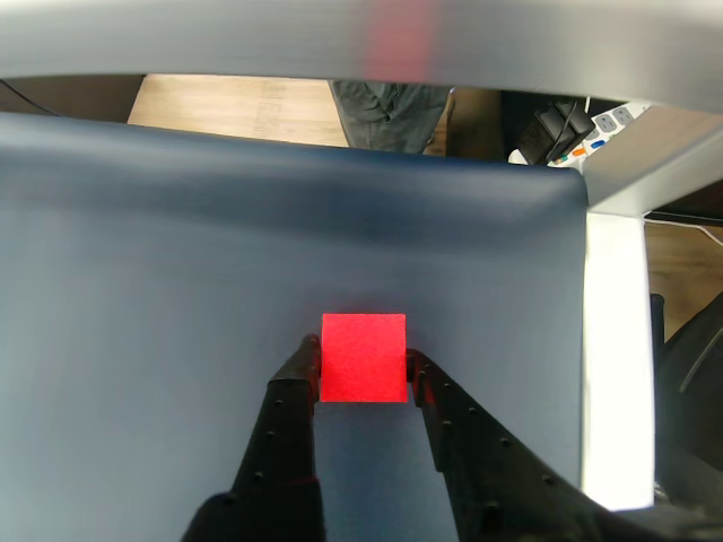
(1) Work out how far pixel (x=151, y=359) is from the camera's viewpoint. Answer in m. Leave out the unit.
Solution: 0.163
(2) At what distance from the camera does pixel (x=266, y=287) appear (m)? Leave out the unit.
Solution: 0.169
(3) So is pixel (x=281, y=317) further from the camera than 0.08 metres, would you say? (yes/no)
Solution: yes
(4) At what distance from the camera does pixel (x=366, y=297) appear (m)? Leave out the unit.
Solution: 0.168
(5) Give me the depth of pixel (x=290, y=342). Answer in m. Leave out the unit.
Solution: 0.165
(6) Pixel (x=304, y=309): less than 0.11 metres from camera? (yes/no)
Solution: no
(7) Looking at this photo, what's the depth of pixel (x=496, y=329) (m)? Leave out the unit.
Solution: 0.165
